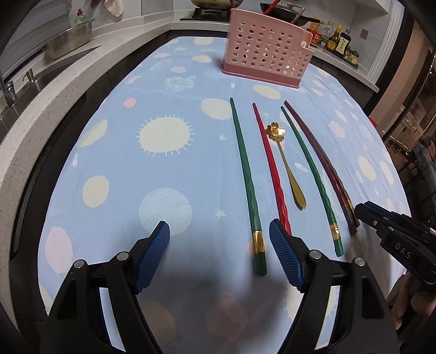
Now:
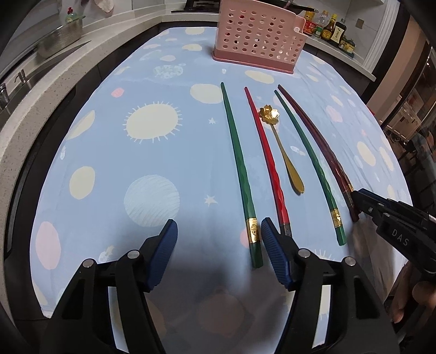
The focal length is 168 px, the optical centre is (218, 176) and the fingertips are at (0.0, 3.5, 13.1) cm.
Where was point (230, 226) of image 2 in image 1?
[238, 238]
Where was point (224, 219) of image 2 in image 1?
[233, 231]
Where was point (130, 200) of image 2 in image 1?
[145, 211]
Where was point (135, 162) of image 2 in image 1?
[149, 175]
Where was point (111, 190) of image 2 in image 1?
[125, 201]
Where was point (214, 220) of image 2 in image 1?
[224, 232]
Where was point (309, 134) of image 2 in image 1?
[313, 151]
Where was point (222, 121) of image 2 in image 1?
[231, 138]
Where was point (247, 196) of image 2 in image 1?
[253, 211]
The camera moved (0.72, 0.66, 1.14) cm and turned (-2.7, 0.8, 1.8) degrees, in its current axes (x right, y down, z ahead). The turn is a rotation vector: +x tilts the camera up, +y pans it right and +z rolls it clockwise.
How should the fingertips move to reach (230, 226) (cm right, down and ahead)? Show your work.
Same point in image 1: (238, 238)
Lens distortion: small
With the camera's turn undone = (238, 238) rotated by (2.7, -0.8, -1.8) degrees = (237, 228)
Parallax in x = 237 - 230 = 7 px, too small to triangulate
Depth: about 12.7 cm
Right of the camera: about 1.0 cm
Down from the camera: about 3.9 cm
From the fingertips = (right, down, depth) - fingertips = (1.0, 3.9, 12.7) - (0.0, 3.5, 13.1) = (1.0, 0.4, -0.4) cm
Between the fingers? yes
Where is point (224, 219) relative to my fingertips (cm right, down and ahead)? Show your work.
Same point in image 1: (233, 231)
Lens distortion: small
With the camera's turn undone = (233, 231) rotated by (2.7, -0.8, -1.8) degrees = (232, 222)
Parallax in x = 232 - 224 = 8 px, too small to triangulate
Depth: about 12.9 cm
Right of the camera = (x - centre x) * depth / focal length = (224 - 218) * 12.9 / 168 = 0.5 cm
Down from the camera = (y - centre y) * depth / focal length = (219 - 176) * 12.9 / 168 = 3.3 cm
From the fingertips = (right, down, depth) - fingertips = (0.5, 3.3, 12.9) - (0.0, 3.5, 13.1) = (0.5, -0.2, -0.2) cm
Between the fingers? yes
